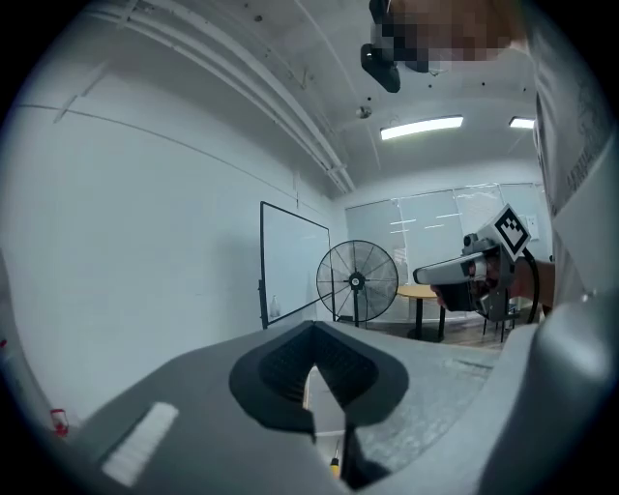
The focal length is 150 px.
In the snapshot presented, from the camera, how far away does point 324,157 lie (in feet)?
5.88

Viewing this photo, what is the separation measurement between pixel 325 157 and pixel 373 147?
0.81 meters

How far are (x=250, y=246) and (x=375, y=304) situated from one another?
1212mm

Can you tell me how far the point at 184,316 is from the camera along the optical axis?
0.67 meters

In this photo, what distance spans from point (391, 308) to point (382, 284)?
5.103ft

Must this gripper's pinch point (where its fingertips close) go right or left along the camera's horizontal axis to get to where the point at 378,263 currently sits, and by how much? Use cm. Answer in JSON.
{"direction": "right", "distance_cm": 58.5}

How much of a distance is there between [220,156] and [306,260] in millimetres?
1209

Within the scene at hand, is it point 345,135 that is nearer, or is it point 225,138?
point 225,138

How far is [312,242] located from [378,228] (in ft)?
5.14

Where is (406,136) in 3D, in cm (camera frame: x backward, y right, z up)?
(-216.9, 190.0, 224.3)

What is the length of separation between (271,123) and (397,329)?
3.62 m

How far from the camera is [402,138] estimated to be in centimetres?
221.2

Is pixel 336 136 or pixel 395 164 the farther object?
pixel 395 164

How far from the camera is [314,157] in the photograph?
1.75m

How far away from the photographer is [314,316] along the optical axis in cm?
188.8

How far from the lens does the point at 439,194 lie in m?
1.95

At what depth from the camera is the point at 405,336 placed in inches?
67.27

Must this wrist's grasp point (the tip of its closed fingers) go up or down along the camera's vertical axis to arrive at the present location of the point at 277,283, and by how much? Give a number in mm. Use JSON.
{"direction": "down", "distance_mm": 200}

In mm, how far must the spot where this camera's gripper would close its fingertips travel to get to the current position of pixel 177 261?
1002

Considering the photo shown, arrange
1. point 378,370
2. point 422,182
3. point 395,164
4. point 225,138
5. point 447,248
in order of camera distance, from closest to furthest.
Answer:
point 378,370, point 225,138, point 447,248, point 422,182, point 395,164

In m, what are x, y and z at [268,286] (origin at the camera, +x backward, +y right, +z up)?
(-0.954, -0.292, -0.257)

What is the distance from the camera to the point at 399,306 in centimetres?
222.1

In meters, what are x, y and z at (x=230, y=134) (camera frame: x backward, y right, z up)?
(-1.063, -0.759, 1.079)

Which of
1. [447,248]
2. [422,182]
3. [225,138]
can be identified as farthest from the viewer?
[422,182]

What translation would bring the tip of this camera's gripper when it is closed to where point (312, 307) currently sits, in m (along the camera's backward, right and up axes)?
(-1.758, 0.014, -0.735)

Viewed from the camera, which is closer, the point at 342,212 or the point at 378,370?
the point at 378,370

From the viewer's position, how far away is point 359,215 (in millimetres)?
2686
